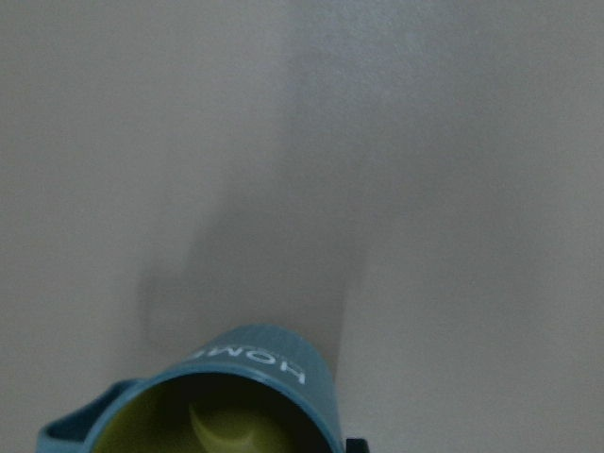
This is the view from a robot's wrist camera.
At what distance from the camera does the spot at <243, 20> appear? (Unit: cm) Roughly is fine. ~23 centimetres.
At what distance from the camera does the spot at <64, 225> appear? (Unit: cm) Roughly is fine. ~24 centimetres.
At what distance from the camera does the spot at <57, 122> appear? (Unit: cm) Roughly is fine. ~24 centimetres.
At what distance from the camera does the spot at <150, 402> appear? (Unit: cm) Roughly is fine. ~17 centimetres.
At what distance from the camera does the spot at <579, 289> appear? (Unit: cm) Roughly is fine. ~22 centimetres.
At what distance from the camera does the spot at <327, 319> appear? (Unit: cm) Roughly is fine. ~23 centimetres.
